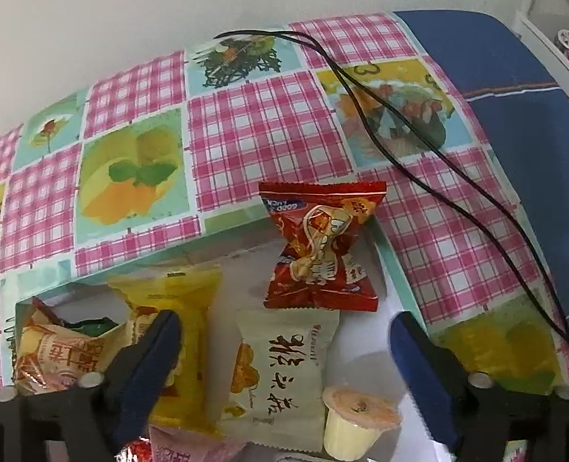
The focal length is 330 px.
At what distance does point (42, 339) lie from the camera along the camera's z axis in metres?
0.144

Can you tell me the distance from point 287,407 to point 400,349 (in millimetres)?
101

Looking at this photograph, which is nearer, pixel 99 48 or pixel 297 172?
pixel 297 172

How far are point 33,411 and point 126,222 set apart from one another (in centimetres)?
20.7

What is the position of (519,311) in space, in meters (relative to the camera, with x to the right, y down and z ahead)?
(0.171, 0.060, 0.188)

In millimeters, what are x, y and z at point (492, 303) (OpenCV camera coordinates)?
(148, 52, 194)

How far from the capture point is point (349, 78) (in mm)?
269

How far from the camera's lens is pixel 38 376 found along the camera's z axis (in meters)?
0.137

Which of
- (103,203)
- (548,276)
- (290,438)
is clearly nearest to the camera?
(290,438)

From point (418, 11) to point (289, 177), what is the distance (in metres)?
0.303

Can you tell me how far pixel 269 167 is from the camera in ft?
0.811

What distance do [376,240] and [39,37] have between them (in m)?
0.410

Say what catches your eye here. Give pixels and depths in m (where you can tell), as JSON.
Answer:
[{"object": "cream packet", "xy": [282, 376], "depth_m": 0.173}, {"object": "box", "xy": [369, 329], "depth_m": 0.197}, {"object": "yellow packet", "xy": [193, 364], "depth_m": 0.168}, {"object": "red packet", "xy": [319, 250], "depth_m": 0.172}, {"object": "black cable", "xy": [449, 162]}, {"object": "jelly cup", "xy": [356, 422], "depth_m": 0.144}]

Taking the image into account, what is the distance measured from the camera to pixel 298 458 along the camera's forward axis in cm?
15.6

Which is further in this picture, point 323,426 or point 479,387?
point 323,426

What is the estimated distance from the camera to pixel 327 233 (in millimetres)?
171

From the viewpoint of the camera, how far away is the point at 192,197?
0.245 m

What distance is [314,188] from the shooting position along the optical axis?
7.21 inches
